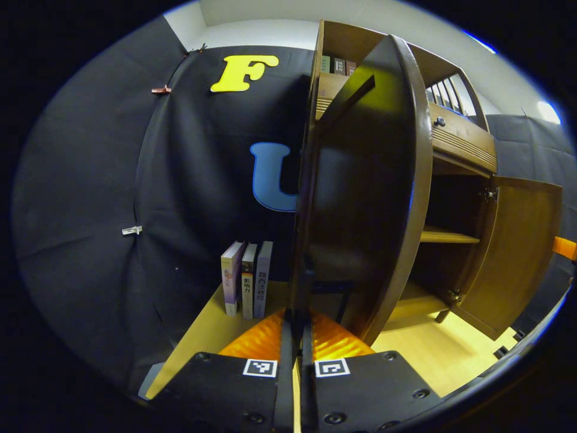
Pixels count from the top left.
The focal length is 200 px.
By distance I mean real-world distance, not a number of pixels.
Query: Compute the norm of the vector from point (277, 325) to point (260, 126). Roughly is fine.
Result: 78 centimetres
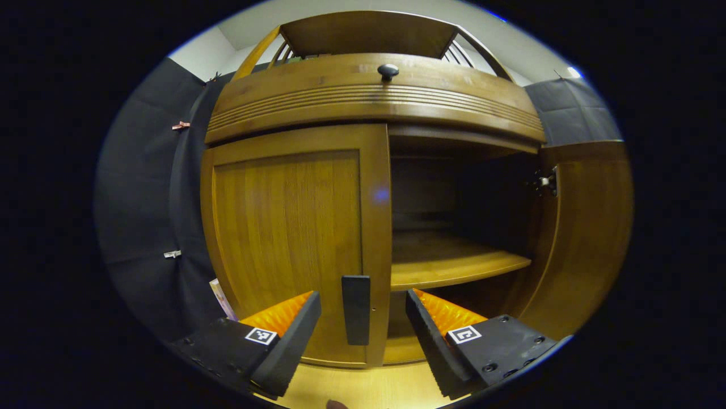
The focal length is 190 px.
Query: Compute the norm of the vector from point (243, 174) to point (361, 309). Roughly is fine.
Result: 25 centimetres
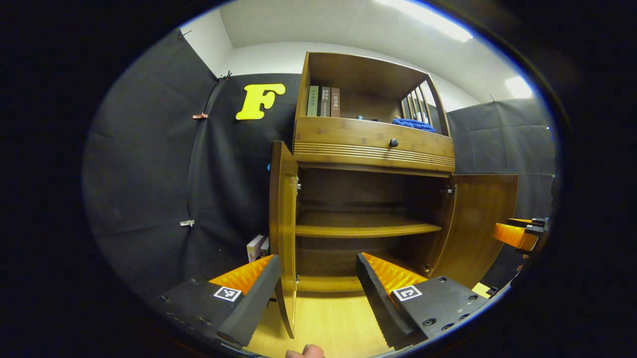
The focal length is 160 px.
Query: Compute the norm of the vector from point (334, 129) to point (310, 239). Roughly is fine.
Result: 64 centimetres
